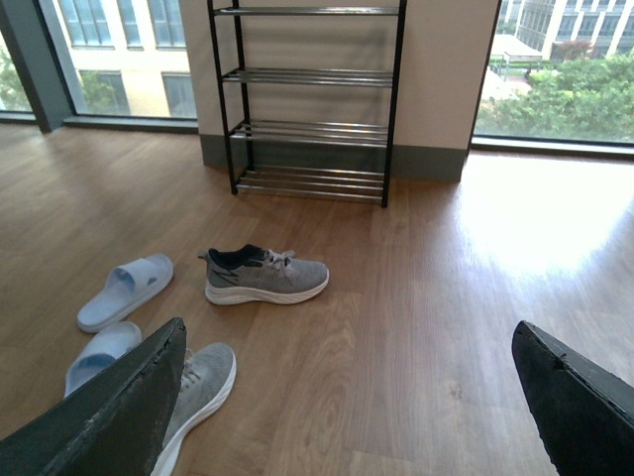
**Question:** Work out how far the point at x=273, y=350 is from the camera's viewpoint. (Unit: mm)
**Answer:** 731mm

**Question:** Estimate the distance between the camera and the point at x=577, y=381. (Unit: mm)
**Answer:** 77mm

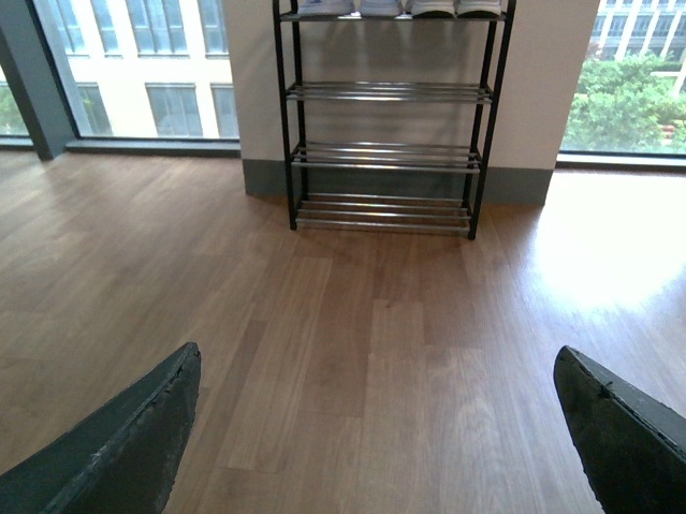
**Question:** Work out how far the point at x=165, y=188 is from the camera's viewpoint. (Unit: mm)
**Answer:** 1450mm

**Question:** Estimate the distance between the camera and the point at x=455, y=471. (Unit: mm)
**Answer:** 600mm

